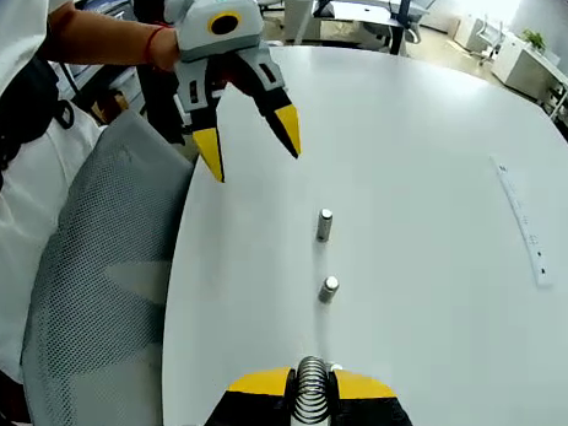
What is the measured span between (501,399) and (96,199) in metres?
0.596

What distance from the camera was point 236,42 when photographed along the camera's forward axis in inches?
8.02

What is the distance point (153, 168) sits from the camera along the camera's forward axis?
1.137ft

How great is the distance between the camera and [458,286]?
282 mm

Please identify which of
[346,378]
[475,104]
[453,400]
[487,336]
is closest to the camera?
[346,378]

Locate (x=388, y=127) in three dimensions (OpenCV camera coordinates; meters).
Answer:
(0.193, -0.168, 0.449)

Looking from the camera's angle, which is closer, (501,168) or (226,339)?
(226,339)

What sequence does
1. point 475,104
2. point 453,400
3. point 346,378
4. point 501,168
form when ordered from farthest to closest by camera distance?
point 475,104 > point 501,168 > point 453,400 > point 346,378

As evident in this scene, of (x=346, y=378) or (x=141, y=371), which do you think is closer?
(x=346, y=378)

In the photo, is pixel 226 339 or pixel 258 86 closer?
pixel 258 86

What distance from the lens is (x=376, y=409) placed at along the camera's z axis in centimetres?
6.3

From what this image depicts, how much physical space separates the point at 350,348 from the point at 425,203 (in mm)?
241

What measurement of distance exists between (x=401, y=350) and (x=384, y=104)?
18.33 inches

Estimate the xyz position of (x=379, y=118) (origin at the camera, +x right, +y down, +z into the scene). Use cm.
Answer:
(18.2, -19.0, 46.4)

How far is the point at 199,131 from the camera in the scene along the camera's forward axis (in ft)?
0.709

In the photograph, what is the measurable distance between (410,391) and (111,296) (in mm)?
372

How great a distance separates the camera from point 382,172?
0.387m

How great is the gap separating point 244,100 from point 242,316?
42.1 cm

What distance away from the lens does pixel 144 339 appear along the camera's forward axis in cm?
26.8

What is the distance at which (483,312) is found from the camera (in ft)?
0.849

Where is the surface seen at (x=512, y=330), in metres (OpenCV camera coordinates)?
(0.328, 0.158, 0.237)

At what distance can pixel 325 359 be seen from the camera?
250mm

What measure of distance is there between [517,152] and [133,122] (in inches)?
30.86
